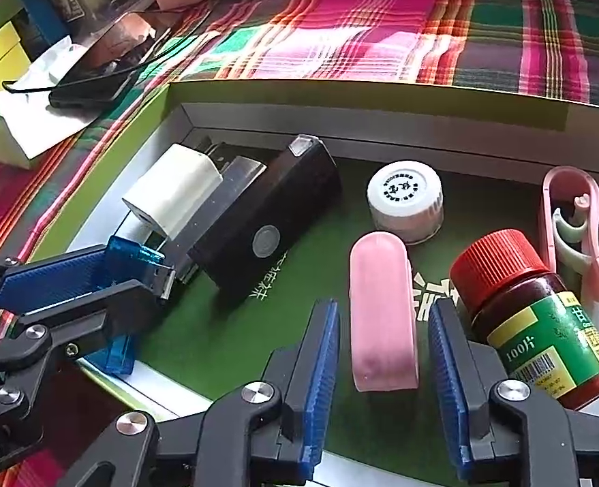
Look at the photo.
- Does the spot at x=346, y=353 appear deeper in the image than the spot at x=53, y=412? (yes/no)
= No
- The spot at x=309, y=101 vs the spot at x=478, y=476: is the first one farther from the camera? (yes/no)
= Yes
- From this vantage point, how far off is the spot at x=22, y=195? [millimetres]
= 285
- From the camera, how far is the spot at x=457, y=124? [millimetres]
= 153
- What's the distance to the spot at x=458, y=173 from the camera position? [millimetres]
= 164
